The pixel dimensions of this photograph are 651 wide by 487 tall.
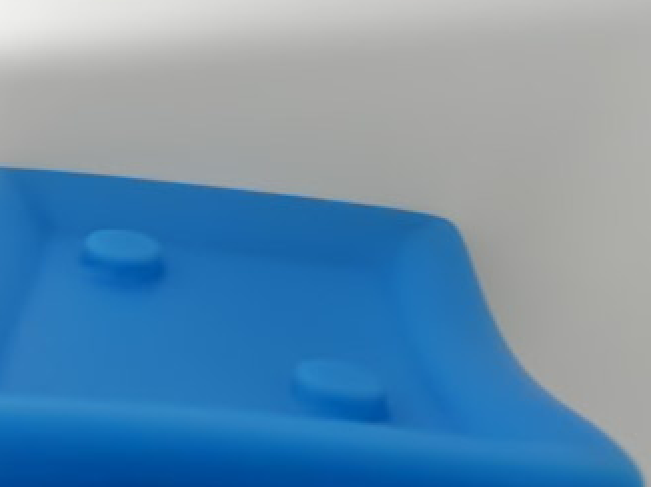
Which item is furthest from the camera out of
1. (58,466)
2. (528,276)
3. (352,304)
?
(528,276)

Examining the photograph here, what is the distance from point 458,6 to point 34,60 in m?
0.045

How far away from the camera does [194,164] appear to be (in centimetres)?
11.1

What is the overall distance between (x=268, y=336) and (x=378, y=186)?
34 millimetres

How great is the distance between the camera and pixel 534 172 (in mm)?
115

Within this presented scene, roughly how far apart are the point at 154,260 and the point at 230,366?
16 millimetres

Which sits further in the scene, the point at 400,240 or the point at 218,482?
the point at 400,240

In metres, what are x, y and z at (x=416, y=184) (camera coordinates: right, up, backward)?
(0.010, 0.007, -0.114)

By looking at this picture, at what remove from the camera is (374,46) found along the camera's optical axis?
0.108m

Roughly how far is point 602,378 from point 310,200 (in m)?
0.042

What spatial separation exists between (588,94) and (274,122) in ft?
0.111

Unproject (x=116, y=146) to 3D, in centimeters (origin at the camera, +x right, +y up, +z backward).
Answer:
(-2.3, 1.1, -10.9)

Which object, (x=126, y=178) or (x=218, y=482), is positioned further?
(x=126, y=178)

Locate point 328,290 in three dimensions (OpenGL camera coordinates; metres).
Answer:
(0.000, -0.004, -0.096)

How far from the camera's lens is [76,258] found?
0.091m

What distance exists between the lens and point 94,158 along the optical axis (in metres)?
0.109

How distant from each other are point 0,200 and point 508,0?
0.056 metres

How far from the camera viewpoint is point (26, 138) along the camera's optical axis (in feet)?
0.354

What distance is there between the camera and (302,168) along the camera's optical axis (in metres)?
0.112

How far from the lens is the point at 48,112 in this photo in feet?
0.352

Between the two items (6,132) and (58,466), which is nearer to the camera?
(58,466)

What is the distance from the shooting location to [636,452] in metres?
0.128

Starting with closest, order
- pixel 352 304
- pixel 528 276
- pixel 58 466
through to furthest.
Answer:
pixel 58 466, pixel 352 304, pixel 528 276
